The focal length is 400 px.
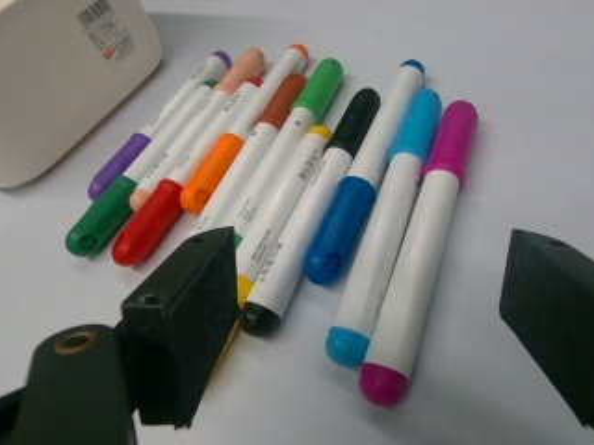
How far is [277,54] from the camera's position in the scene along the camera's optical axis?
0.950 ft

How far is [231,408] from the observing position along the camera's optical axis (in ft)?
0.480

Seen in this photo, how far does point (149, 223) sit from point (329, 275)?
0.100m

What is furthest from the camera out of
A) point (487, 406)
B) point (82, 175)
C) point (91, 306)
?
point (82, 175)

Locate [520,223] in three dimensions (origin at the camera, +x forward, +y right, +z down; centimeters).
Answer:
(15.0, 8.7, 0.0)

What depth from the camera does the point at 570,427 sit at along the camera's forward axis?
108mm

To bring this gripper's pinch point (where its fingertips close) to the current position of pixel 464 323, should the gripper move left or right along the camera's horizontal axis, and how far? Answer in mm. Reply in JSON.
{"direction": "right", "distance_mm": 40}

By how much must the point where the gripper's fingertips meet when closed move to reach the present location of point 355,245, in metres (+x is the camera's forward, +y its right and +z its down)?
(0.058, 0.007, 0.003)

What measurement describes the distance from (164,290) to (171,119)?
207 millimetres

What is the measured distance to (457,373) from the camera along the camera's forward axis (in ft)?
0.416

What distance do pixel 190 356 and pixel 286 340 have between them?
8.5 centimetres

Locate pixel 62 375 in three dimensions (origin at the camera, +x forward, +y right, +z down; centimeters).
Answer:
(5.7, -3.2, 2.1)

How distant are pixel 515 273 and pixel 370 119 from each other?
12.8 cm

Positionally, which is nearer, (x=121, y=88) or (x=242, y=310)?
(x=242, y=310)

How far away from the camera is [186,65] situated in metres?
0.323

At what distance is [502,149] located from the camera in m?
0.175

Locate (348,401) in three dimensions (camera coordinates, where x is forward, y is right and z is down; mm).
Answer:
(134, 17, 60)

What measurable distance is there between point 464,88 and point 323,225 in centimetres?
11.3

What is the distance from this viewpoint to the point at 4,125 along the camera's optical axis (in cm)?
25.5

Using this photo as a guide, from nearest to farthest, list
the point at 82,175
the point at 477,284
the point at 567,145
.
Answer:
the point at 477,284
the point at 567,145
the point at 82,175

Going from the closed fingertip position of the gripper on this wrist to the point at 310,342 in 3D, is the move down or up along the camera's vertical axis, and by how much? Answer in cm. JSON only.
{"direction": "down", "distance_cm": 3.8}

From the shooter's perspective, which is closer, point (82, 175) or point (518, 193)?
point (518, 193)

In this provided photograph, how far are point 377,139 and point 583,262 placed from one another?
124mm

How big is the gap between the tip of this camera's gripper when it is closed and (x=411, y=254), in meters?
0.041

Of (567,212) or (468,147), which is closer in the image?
(567,212)

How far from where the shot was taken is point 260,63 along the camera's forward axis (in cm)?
27.2

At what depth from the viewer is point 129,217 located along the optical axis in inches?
9.12
